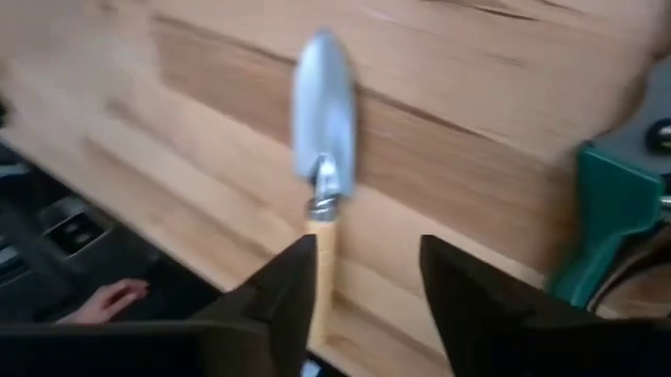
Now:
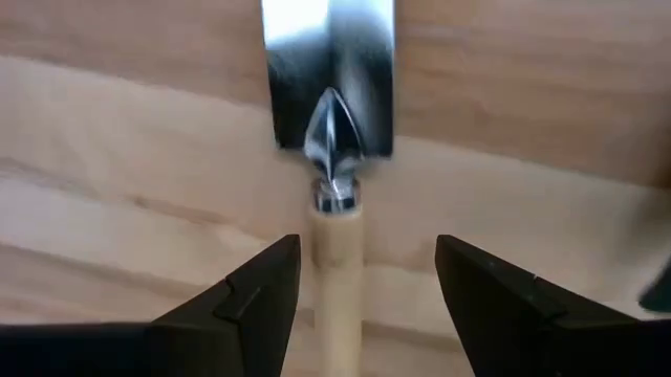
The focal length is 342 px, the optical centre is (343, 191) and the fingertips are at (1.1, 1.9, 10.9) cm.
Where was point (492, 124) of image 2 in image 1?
[415, 192]
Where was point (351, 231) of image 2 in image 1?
[329, 234]
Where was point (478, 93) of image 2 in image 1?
[407, 173]
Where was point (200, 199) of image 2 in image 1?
[255, 188]
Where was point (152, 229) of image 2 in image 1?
[229, 197]
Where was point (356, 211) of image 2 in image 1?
[334, 222]
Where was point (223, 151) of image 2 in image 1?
[268, 165]
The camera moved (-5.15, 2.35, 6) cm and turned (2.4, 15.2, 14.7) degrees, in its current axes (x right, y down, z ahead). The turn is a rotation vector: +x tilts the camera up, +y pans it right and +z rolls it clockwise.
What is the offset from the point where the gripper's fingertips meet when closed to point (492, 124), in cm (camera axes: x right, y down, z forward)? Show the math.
In image 1: (415, 192)
Lens distortion: small
With the camera's turn undone = (415, 192) rotated by (-2.4, -15.2, -14.7) degrees = (324, 200)
Disparity in x = 324 - 492 = -168 px
Pixels from centre = 324 - 343 = -19 px
Depth = (focal length * move right - pixels from centre * move ahead) / disparity = (342 * (-5.15) - (-19) * 6) / (-168) = (-1761.3 - (-114)) / (-168) = -1647.3 / (-168) = 9.8 cm
Right of the camera = (x - centre x) * depth / focal length = (492 - 343) * 9.8 / 342 = 4.3 cm
Down from the camera = (y - centre y) * depth / focal length = (124 - 191) * 9.8 / 342 = -1.9 cm
Offset = (right, down, depth) - fingertips = (4.3, -1.9, 9.8) - (1.1, 1.9, 10.9) = (3.2, -3.8, -1.1) cm
Between the fingers? no
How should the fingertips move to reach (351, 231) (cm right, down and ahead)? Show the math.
In image 1: (329, 234)
Lens distortion: small
With the camera's turn undone = (329, 234) rotated by (-2.4, -15.2, -14.7) degrees = (250, 265)
Disparity in x = 250 - 351 = -101 px
Pixels from centre = 250 - 343 = -93 px
Depth = (focal length * move right - pixels from centre * move ahead) / disparity = (342 * (-5.15) - (-93) * 6) / (-101) = (-1761.3 - (-558)) / (-101) = -1203.3 / (-101) = 11.9 cm
Right of the camera = (x - centre x) * depth / focal length = (351 - 343) * 11.9 / 342 = 0.3 cm
Down from the camera = (y - centre y) * depth / focal length = (231 - 191) * 11.9 / 342 = 1.4 cm
Offset = (right, down, depth) - fingertips = (0.3, 1.4, 11.9) - (1.1, 1.9, 10.9) = (-0.8, -0.5, 1.0) cm
Between the fingers? maybe
